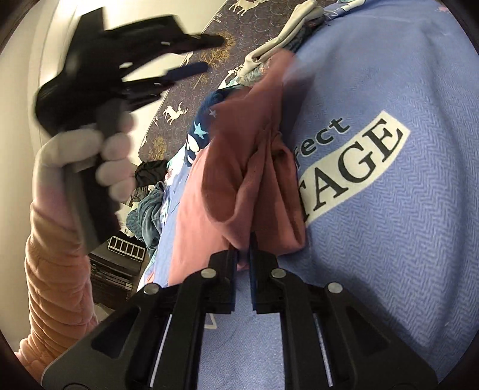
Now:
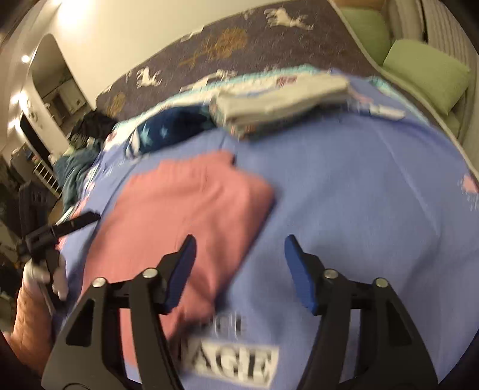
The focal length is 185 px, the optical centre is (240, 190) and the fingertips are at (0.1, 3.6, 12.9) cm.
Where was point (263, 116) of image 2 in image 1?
[275, 45]
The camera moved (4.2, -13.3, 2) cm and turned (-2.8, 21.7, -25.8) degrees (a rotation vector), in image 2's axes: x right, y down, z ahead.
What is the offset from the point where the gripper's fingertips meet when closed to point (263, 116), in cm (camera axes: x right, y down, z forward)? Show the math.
Same point in image 1: (275, 45)
Lens distortion: too large to triangulate
Estimated depth ~ 24.6 cm
Right of the camera ~ 3.2 cm
Down from the camera ~ -10.3 cm
Offset = (right, down, depth) - fingertips = (3.2, -10.3, 24.6) - (0.1, 3.6, 12.9) = (3.1, -13.9, 11.7) cm
Would the fingertips close on that exact spot? no
